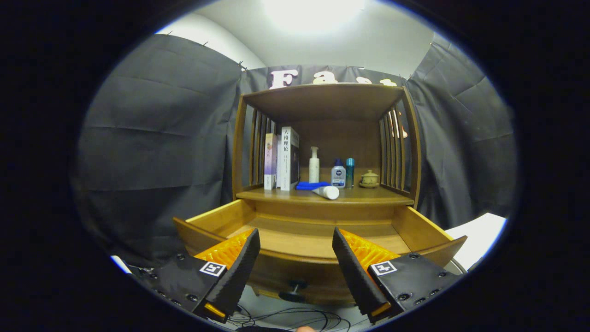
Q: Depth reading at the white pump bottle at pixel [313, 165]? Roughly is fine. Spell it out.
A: sixty-two centimetres
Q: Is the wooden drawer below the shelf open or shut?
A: The drawer is open.
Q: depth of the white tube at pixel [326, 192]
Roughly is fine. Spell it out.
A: forty centimetres
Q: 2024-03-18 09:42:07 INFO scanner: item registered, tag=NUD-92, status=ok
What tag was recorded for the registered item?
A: The recorded tag is NUD-92.
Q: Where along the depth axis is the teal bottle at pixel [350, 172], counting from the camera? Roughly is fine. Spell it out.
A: fifty-nine centimetres
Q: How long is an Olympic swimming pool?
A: 50 metres
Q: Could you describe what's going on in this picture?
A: Two gripper jaws with orange inner pads reach toward a wooden cabinet set against dark fabric. The cabinet's shelf holds a few items, including books and bottles, and decorative letters stand on top.
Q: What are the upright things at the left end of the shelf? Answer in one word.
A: Books
